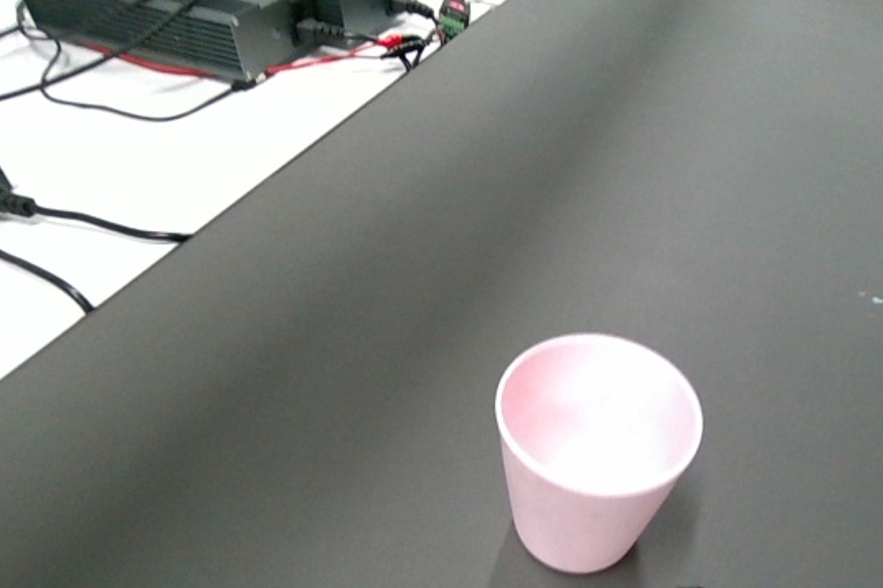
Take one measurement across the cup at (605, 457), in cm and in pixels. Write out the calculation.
Physical size ≈ 9.3 cm
Edges: (586, 333), (621, 557)
Size in the image = sqrt((621 - 586)^2 + (557 - 333)^2) = 227 px
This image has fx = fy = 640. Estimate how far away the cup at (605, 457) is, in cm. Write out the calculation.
Depth = focal length * physical size / size in the image = 640 * 9.3 / 227 = 26.2 cm
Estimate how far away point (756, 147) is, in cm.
55.0
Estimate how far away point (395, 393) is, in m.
0.343
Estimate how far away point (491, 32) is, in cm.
69.2
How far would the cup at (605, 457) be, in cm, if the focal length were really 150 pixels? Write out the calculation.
Depth = focal length * physical size / size in the image = 150 * 9.3 / 227 = 6.1 cm
